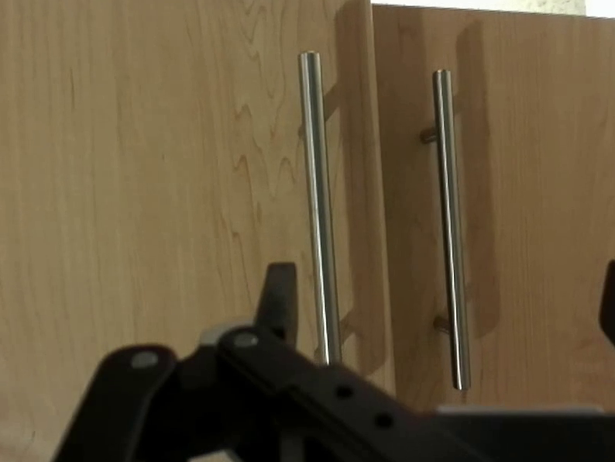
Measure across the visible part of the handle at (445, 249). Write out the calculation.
Real span ≈ 20.2 cm
Edges: (433, 73), (456, 388)
Span in pixels = √((456 - 433)² + (388 - 73)²) = 316 px
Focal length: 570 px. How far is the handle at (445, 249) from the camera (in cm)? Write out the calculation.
Depth = focal length · real span / span in pixels = 570 · 20.2 / 316 = 36.4 cm
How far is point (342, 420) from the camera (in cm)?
8.5
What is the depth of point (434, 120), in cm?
39.4
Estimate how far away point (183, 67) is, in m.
0.335
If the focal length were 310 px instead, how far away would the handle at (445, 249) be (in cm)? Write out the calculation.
Depth = focal length · real span / span in pixels = 310 · 20.2 / 316 = 19.8 cm
